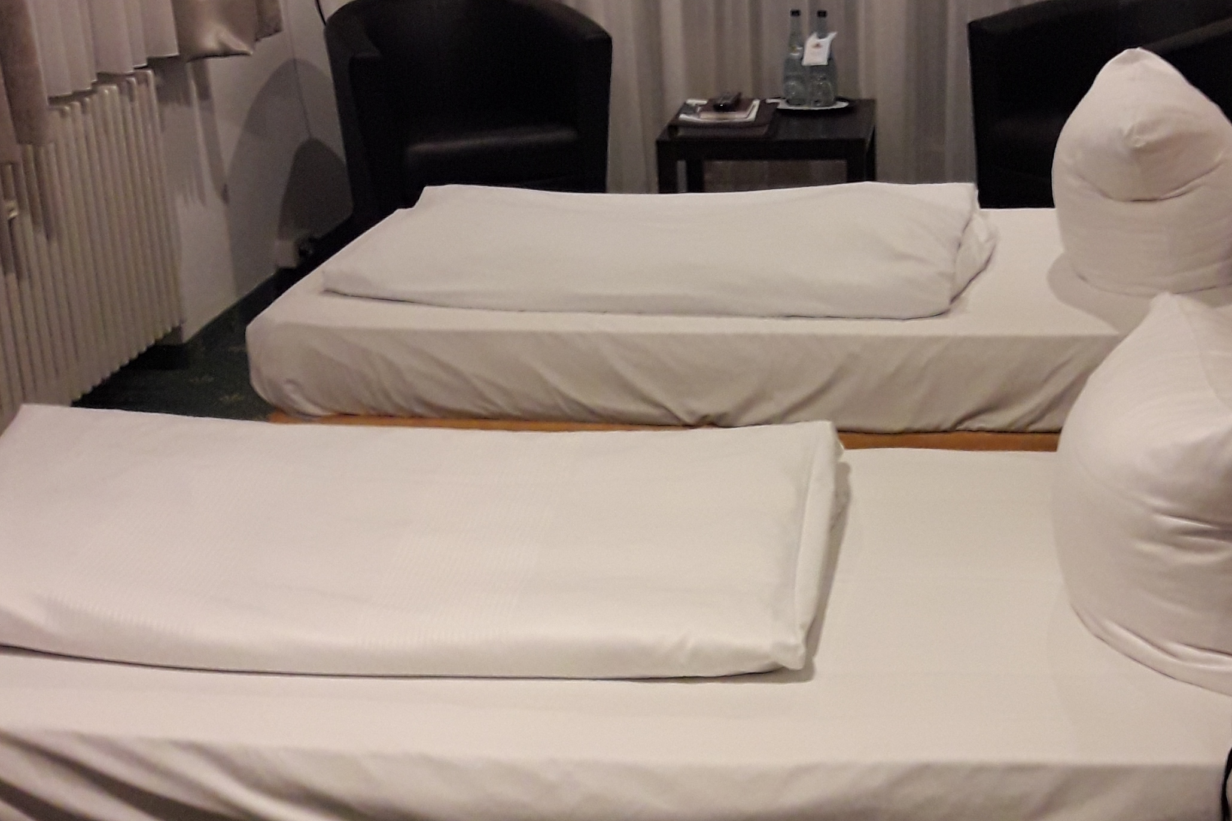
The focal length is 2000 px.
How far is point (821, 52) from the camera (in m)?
5.527
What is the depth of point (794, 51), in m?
5.571
